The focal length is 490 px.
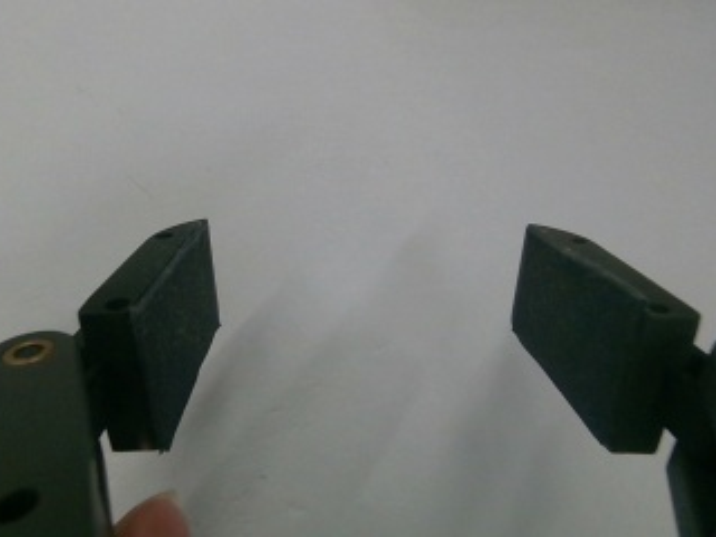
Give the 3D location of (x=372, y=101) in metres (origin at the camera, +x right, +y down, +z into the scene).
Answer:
(0.005, -0.059, 0.171)

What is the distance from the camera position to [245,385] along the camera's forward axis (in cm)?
11.8

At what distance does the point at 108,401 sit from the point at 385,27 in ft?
0.568

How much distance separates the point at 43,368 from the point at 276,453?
60 millimetres

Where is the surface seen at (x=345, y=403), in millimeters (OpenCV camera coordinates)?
(-3, 33, 119)

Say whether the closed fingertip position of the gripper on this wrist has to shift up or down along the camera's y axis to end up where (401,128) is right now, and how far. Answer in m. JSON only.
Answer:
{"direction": "up", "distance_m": 0.043}

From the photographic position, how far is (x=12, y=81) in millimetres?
156

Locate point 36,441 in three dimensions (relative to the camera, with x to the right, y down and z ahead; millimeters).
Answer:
(-37, 20, 54)

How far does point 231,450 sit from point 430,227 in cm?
8.3

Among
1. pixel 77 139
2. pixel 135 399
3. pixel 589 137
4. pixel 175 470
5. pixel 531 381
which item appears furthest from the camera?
pixel 589 137

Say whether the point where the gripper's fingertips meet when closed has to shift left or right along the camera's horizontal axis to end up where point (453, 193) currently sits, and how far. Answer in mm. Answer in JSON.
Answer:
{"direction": "right", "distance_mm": 31}

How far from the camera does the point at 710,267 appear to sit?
0.152 m

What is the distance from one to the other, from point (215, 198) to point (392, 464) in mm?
89

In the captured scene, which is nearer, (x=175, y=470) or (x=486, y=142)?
(x=175, y=470)

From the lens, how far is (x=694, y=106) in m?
0.189

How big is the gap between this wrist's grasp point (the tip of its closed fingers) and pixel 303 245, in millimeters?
35

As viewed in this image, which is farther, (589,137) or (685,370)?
(589,137)

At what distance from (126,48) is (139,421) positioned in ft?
0.492

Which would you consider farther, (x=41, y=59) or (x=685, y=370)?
(x=41, y=59)

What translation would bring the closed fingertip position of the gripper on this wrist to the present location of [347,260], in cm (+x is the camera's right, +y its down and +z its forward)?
(-0.2, 0.2, 3.1)

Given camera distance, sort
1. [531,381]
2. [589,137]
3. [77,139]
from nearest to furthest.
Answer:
1. [531,381]
2. [77,139]
3. [589,137]

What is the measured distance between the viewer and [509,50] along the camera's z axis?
193mm

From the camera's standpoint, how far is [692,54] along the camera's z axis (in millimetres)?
204

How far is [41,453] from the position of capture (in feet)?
0.171

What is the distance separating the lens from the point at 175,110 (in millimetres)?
159

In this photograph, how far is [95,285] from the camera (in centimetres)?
12.4

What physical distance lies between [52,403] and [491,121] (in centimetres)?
15.8
